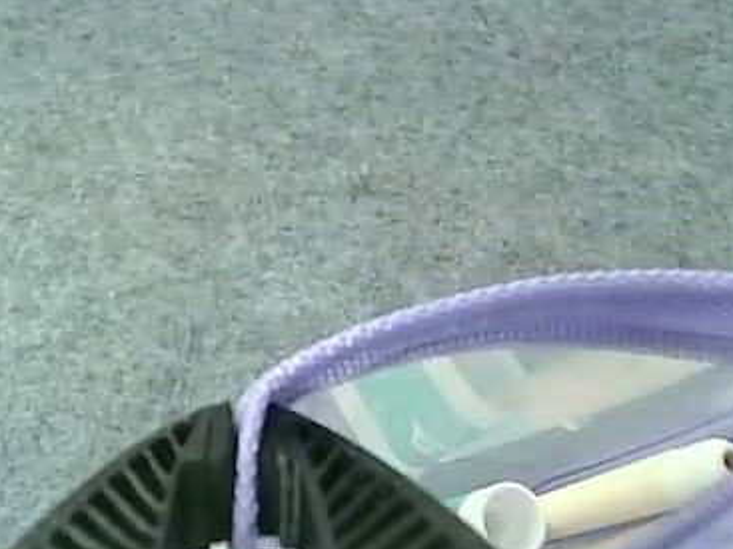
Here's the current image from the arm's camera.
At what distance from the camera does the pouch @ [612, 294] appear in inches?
5.9 inches from the camera.
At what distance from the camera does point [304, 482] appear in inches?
4.5 inches from the camera.
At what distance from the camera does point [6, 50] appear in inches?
15.7 inches from the camera.
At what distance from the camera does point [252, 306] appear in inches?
13.9 inches from the camera.
